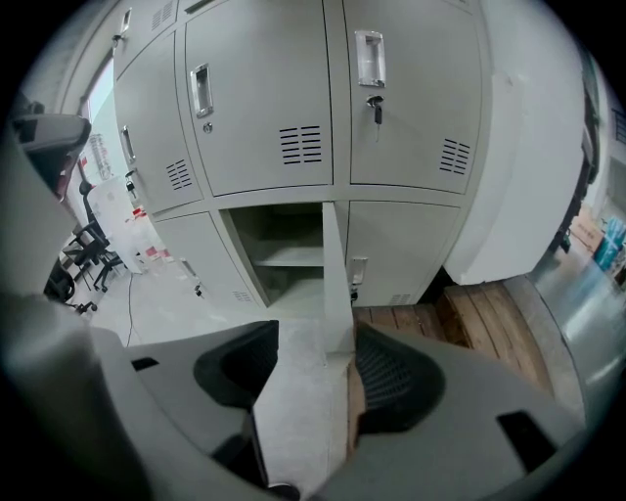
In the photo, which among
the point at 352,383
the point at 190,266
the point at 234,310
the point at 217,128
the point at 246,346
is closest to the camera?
the point at 246,346

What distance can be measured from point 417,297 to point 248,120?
65.9 cm

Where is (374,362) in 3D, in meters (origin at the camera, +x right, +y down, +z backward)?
(0.033, 0.064, -0.070)

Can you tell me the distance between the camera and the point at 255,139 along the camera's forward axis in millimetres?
210

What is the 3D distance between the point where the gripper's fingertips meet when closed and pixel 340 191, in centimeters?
23.2

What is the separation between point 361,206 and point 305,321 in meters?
0.482

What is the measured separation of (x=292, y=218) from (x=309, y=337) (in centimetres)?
50.4

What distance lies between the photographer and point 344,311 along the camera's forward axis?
10.2 centimetres

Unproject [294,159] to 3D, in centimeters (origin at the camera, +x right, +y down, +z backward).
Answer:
(-3.7, -15.8, -23.1)

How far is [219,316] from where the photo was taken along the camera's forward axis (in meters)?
0.595

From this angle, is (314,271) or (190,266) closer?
(190,266)

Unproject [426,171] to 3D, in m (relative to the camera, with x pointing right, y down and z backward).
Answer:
(0.206, -0.148, -0.217)

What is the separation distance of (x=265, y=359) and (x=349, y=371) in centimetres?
46.2

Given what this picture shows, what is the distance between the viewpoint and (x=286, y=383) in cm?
41.0

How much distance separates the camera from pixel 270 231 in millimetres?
601

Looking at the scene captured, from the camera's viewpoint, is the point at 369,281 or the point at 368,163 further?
the point at 369,281

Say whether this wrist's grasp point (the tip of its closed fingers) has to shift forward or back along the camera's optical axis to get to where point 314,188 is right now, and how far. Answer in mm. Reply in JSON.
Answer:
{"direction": "forward", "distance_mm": 155}

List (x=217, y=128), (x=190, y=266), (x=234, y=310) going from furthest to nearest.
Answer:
(x=234, y=310)
(x=190, y=266)
(x=217, y=128)

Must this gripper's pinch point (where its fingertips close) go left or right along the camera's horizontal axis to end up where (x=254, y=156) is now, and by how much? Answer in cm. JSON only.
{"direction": "left", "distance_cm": 10.3}

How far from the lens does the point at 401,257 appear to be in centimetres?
34.5

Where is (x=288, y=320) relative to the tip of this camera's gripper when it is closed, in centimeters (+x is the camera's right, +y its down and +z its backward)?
(-10.8, 23.2, -46.2)

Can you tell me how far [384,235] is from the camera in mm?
310

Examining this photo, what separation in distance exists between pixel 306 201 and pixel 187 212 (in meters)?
0.315

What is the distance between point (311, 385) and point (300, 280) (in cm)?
41.7

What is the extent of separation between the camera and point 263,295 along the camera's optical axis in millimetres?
531

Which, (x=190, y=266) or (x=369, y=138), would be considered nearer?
(x=369, y=138)

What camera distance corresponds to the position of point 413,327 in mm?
416
